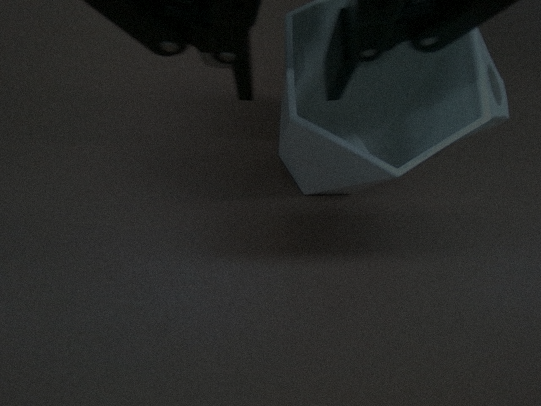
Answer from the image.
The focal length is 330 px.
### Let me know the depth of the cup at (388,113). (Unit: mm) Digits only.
179

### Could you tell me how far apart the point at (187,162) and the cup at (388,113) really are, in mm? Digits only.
127

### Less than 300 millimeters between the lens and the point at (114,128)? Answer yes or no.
Yes.

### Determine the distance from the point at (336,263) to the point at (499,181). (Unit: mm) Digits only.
132

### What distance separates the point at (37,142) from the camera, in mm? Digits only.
211

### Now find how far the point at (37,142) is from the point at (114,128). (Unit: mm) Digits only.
50

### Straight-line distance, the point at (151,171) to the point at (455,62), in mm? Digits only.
176

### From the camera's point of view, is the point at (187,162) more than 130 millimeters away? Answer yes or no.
Yes.

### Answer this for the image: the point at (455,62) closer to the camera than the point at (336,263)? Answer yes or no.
Yes.

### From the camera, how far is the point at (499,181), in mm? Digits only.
228

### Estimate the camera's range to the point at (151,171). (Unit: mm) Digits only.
212

